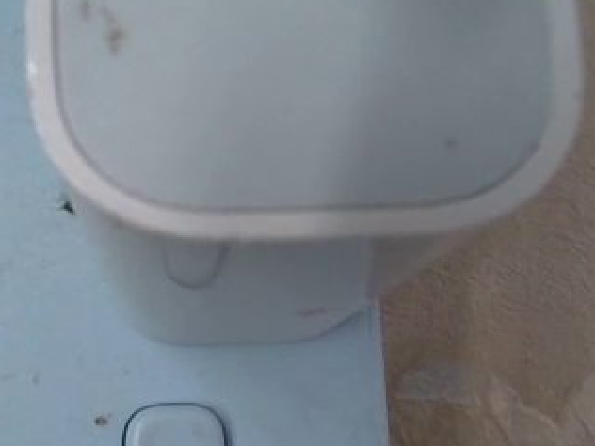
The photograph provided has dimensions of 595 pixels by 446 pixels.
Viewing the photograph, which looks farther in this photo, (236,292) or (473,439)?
(473,439)

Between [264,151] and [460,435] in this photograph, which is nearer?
[264,151]

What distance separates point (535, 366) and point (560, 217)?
0.024m

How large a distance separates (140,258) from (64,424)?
0.118 feet

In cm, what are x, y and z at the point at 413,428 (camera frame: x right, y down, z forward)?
(1.7, 3.0, 10.8)

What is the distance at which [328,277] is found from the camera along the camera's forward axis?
1.86 inches

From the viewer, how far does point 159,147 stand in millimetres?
36

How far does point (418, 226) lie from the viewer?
38 millimetres

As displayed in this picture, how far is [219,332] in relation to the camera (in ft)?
0.217

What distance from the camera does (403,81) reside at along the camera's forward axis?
39mm

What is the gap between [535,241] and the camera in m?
0.121

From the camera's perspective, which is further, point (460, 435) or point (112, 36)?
point (460, 435)

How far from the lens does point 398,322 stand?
4.40 inches

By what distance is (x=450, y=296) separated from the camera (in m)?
0.115

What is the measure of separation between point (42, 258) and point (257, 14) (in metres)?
0.045

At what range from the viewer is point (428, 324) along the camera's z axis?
113 mm

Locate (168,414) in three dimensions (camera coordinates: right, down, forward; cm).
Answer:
(-1.3, 1.9, 7.2)

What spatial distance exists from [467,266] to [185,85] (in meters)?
0.087

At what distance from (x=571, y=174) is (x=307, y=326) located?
7.4 cm

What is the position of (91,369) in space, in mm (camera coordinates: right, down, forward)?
(-21, 15, 72)
